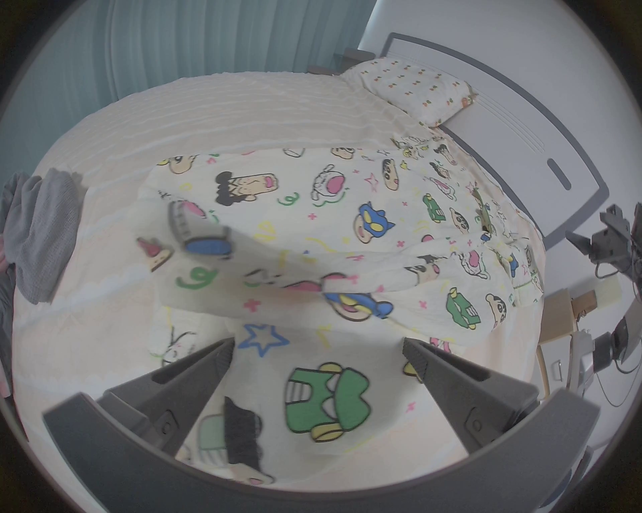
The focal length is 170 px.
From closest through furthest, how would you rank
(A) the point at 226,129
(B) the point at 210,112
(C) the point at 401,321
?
(C) the point at 401,321 < (A) the point at 226,129 < (B) the point at 210,112

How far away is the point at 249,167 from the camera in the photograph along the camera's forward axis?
6.33 inches

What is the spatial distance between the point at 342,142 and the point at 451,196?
0.203 m

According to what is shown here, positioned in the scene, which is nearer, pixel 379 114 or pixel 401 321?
pixel 401 321

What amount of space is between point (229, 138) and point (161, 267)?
0.658 ft

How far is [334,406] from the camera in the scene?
0.232 ft

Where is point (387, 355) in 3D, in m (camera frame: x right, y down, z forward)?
(0.039, 0.056, 0.087)

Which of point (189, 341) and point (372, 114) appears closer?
point (189, 341)

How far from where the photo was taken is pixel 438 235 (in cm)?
18.3

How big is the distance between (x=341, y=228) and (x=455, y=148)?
786 mm

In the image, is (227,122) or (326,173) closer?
(326,173)

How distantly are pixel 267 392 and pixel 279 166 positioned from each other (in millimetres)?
192

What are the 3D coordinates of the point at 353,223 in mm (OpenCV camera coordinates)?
(31, -31, 158)

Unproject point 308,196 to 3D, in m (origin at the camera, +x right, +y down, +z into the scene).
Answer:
(-0.011, -0.058, 0.163)

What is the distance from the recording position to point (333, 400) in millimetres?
72

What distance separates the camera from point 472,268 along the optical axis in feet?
0.525

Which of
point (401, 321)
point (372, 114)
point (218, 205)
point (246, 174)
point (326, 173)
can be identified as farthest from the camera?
point (372, 114)

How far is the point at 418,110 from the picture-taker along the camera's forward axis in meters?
0.533

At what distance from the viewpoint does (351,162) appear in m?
0.202

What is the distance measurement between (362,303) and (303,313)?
3.5 cm

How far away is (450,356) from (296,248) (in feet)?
0.382

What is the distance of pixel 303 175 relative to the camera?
17.6 cm

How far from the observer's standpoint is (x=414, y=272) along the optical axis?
109 mm
